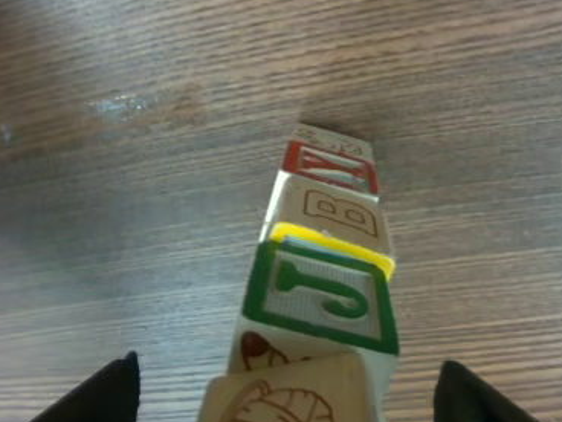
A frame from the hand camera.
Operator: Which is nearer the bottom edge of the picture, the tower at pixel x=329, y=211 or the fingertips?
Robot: The fingertips are nearer the bottom of the picture than the tower at pixel x=329, y=211.
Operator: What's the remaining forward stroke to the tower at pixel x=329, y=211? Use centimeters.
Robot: Approx. 3.9 centimeters.
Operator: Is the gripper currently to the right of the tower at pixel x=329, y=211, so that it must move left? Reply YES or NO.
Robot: NO
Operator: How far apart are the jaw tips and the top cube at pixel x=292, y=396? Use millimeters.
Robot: It measures 27 millimeters.
